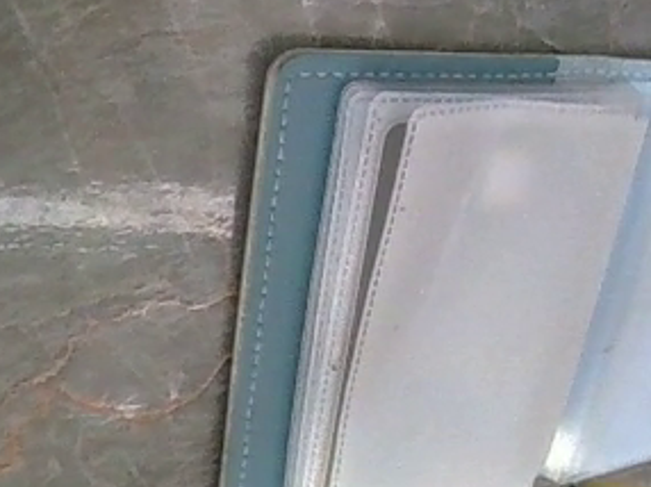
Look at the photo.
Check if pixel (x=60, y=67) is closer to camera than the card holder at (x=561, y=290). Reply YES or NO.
YES
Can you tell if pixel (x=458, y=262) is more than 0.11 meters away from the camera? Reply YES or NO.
YES
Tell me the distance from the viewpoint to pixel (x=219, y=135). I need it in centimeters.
15.0 centimeters or so.
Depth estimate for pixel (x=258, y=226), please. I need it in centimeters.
Approximately 15.9 centimeters.
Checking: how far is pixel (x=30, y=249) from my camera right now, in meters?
Somewhere near 0.145 meters.
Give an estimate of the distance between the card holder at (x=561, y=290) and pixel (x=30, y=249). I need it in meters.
Somewhere around 0.100 meters.
